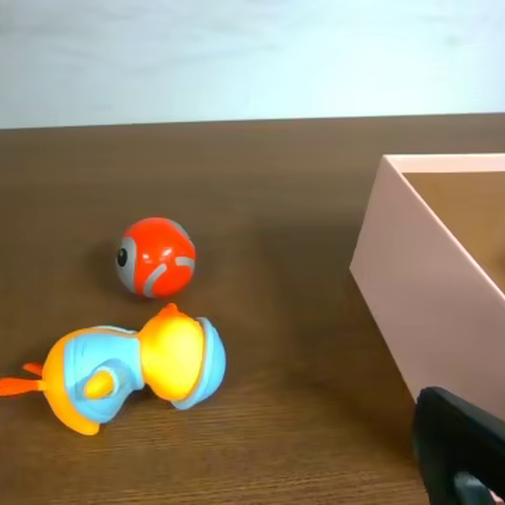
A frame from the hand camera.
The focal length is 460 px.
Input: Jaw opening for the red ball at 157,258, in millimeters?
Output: 55 millimeters
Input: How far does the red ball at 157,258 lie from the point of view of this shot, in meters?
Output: 0.310 meters
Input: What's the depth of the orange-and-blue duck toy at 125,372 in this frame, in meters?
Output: 0.240 meters
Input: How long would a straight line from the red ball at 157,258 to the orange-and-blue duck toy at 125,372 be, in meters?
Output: 0.092 meters
